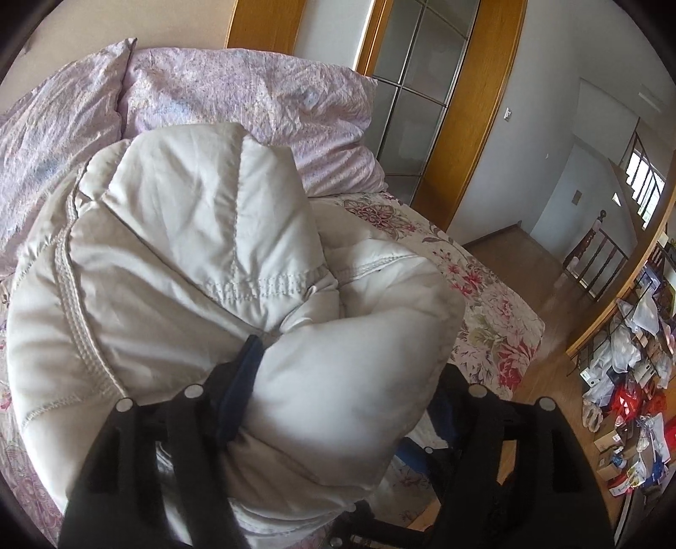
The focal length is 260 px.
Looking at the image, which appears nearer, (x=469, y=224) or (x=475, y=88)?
(x=475, y=88)

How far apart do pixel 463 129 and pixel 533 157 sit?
1.45 m

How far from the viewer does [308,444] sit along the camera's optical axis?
0.07m

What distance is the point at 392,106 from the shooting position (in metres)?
1.05

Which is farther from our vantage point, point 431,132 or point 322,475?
point 431,132

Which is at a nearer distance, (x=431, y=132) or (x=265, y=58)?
(x=265, y=58)

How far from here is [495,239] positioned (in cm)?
272.7

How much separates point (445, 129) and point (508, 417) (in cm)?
169.1

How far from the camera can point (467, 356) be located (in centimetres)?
31.0

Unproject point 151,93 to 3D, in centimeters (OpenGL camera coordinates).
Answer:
(-30.2, 30.0, -26.0)

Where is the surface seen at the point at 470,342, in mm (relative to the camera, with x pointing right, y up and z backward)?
(190, -94, -327)

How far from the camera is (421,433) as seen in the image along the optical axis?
20.5 centimetres

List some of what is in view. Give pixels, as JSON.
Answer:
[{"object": "wooden floor", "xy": [556, 361]}, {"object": "puffy cream-white padded jacket", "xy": [190, 262]}, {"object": "wooden-framed glass door", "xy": [427, 106]}]

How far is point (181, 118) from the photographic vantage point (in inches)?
12.20

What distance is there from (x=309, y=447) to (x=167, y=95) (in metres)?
0.49

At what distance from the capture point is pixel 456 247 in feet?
1.72

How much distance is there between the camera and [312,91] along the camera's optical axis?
0.42 m

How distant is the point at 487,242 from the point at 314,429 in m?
3.04
